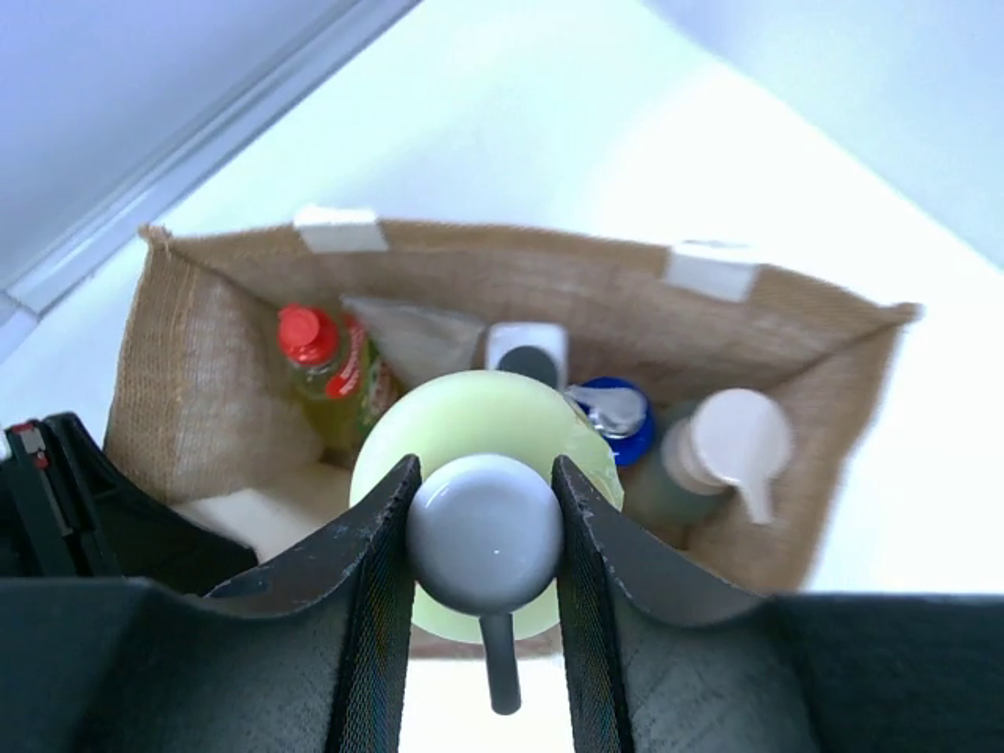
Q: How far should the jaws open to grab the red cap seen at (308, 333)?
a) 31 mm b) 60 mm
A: a) 31 mm
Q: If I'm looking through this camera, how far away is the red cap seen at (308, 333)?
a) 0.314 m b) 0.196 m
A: a) 0.314 m
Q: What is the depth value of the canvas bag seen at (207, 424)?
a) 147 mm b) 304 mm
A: b) 304 mm
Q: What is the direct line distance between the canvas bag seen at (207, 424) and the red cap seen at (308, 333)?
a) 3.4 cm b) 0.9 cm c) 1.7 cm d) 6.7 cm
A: d) 6.7 cm
